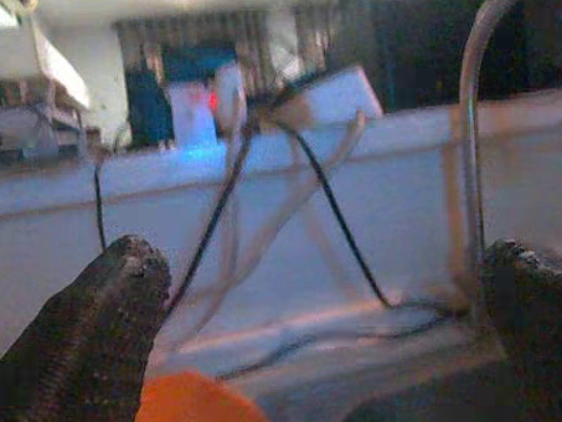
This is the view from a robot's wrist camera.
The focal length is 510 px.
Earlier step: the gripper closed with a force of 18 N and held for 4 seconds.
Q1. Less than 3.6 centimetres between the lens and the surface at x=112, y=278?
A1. No.

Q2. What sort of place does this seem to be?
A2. It looks like a cluttered indoor room, with cables hanging over a pale ledge or panel.

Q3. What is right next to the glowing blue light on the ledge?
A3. A small pale upright object

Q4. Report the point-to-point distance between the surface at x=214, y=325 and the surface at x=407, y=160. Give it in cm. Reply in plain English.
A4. roughly 26.8 centimetres

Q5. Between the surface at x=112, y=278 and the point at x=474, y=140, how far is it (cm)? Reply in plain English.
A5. I get 47.8 centimetres.

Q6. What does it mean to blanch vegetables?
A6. Boil briefly, then chill in ice water

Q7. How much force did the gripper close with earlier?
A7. The gripper closed with a force of 18 N.

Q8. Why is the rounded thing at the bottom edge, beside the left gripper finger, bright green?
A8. It's orange, not green.

